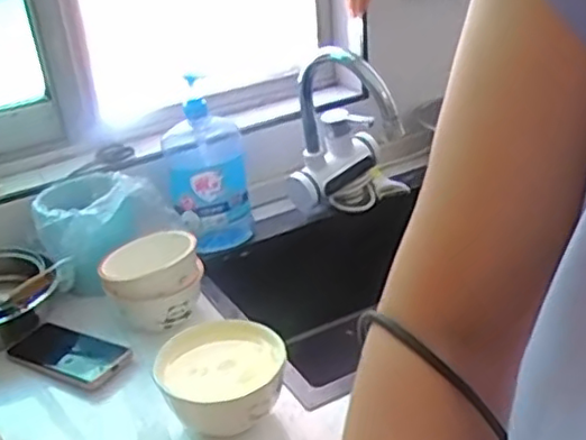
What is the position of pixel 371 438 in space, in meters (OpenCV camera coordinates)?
(0.038, 0.108, 0.343)

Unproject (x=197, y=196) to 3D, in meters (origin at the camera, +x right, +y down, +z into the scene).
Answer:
(-0.144, -0.034, 1.045)

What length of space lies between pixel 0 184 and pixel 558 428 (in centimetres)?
90.4

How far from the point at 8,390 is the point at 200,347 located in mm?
288

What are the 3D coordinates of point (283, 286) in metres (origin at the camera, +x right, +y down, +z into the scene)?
(-0.015, 0.105, 1.092)

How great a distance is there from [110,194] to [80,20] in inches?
13.32

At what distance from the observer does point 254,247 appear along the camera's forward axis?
3.668 feet

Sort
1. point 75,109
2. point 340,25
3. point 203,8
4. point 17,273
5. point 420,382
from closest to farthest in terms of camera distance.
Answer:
point 420,382, point 17,273, point 75,109, point 340,25, point 203,8

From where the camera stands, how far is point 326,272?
111.9cm

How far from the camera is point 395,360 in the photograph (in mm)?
353

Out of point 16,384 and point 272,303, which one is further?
point 272,303

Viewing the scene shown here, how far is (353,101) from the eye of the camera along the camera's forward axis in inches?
49.64

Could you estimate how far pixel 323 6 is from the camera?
4.163 ft

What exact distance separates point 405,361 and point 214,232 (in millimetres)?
767

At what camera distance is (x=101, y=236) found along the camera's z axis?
0.929 meters

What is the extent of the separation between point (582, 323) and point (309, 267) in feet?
2.875

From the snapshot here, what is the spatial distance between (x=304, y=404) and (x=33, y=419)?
36.2 cm

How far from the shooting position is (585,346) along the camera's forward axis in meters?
0.241

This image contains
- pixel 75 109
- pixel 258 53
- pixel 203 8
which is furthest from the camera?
pixel 258 53

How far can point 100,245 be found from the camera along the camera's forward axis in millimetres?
937

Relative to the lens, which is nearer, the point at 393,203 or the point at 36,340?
the point at 36,340

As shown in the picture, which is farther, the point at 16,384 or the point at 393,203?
the point at 393,203

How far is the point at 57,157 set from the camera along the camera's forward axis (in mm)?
1055
